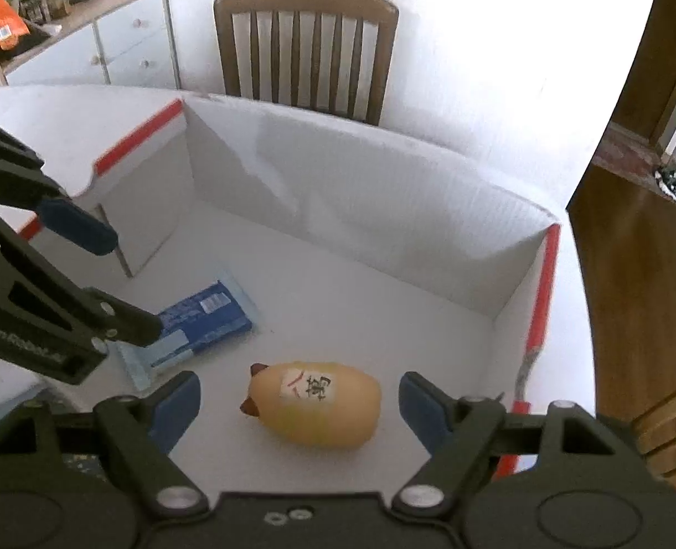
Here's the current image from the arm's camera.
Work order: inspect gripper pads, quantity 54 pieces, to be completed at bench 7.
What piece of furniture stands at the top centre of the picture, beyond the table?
It is a wooden chair with a slatted back.

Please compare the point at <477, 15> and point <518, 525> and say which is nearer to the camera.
point <518, 525>

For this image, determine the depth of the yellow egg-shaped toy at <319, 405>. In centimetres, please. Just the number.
19.6

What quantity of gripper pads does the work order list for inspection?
54 pieces.

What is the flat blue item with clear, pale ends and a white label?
A small sealed packet.

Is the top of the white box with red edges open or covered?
The top of the box is open.

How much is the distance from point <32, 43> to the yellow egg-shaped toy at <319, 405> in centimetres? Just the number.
88.3

